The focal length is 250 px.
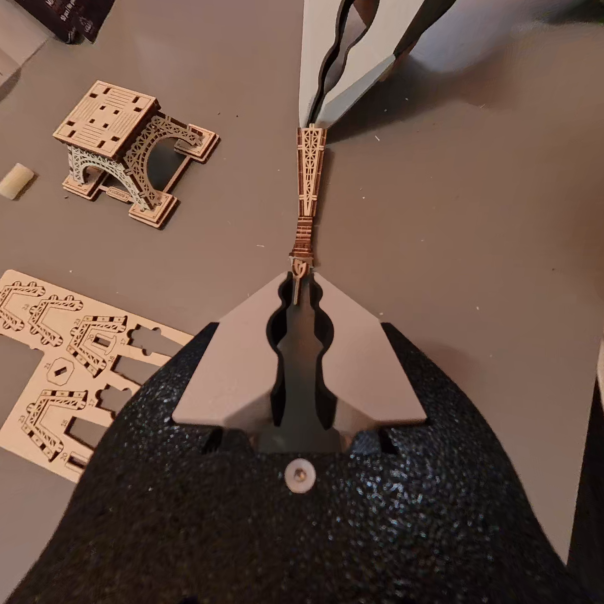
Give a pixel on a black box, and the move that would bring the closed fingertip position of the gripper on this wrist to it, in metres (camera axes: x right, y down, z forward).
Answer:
(72,19), offset (-0.194, -0.223, 0.061)

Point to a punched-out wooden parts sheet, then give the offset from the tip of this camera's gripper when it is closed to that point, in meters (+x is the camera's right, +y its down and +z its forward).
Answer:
(39, 343), offset (-0.160, 0.040, 0.002)

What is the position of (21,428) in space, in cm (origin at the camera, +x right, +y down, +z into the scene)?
(-15.7, 7.1, 14.2)

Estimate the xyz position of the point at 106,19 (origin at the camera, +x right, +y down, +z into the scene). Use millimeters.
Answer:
(-179, -259, 232)

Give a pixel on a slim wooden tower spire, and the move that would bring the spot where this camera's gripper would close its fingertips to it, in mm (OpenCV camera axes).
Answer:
(309, 176), offset (4, -65, 9)

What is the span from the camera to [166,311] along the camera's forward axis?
0.520ft

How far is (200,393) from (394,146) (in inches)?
7.82

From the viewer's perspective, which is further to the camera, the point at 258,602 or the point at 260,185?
the point at 260,185

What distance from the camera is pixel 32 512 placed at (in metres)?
0.13

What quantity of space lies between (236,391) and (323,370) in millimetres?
26

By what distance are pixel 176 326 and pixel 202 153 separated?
12.3 centimetres

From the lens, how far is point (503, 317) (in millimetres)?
146

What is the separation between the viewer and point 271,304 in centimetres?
10.6

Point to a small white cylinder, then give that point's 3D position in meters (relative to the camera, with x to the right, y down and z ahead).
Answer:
[14,181], at (-0.205, -0.086, 0.181)

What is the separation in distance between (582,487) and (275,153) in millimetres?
275

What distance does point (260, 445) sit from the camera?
0.448 ft

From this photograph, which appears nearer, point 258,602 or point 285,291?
point 258,602

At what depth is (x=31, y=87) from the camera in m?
0.21

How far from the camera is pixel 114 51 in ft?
0.72

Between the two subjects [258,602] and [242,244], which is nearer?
[258,602]

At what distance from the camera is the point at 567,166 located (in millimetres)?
169
